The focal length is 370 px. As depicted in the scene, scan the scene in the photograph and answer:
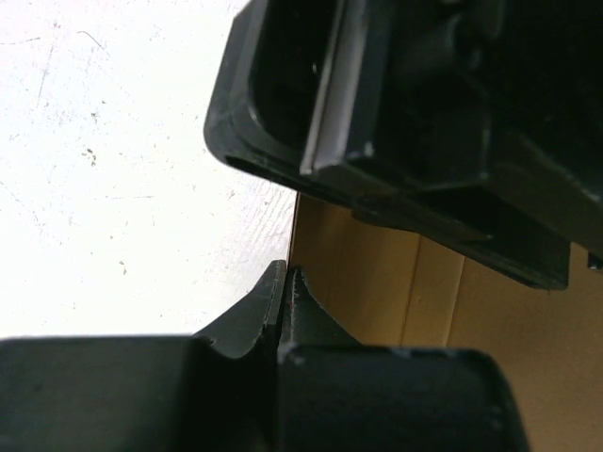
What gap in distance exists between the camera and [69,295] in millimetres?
277

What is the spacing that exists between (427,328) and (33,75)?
0.291 metres

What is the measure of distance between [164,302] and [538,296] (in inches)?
9.07

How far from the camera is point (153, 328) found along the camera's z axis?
266 millimetres

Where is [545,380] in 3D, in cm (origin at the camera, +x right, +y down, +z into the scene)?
(13.5, 8.3, 20.1)

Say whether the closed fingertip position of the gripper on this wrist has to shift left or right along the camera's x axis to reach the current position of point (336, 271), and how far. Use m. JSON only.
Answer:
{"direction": "right", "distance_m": 0.023}

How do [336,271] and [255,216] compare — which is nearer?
[336,271]

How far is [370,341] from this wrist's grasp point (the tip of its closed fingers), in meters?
0.073

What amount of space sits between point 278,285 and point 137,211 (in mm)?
167

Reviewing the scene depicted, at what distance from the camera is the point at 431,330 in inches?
7.93

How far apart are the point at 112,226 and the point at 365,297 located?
7.01 inches

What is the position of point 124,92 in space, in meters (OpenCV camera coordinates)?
(-0.108, -0.085, 0.227)

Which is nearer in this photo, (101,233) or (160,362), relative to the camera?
(160,362)

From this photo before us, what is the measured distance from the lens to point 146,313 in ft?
0.868

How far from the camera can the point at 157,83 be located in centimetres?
22.1

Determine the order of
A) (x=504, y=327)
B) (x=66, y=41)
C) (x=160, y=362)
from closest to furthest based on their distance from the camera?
(x=160, y=362) → (x=504, y=327) → (x=66, y=41)

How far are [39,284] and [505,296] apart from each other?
322 millimetres

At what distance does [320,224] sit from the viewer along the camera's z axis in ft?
0.550

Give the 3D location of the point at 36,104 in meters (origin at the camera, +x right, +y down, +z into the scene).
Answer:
(-0.176, -0.084, 0.244)

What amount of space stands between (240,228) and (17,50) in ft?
0.612

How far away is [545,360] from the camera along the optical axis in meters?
0.199

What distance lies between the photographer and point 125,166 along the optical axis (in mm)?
240

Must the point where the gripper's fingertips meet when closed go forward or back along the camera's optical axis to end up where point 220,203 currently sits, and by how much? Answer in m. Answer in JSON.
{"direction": "forward", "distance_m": 0.081}

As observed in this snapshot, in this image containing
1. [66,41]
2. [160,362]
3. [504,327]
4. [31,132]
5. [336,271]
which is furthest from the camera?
[31,132]

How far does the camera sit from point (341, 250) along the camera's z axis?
176 millimetres

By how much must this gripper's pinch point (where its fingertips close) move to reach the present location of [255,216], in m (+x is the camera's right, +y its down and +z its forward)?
(-0.022, -0.026, 0.077)

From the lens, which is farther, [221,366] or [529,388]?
[529,388]
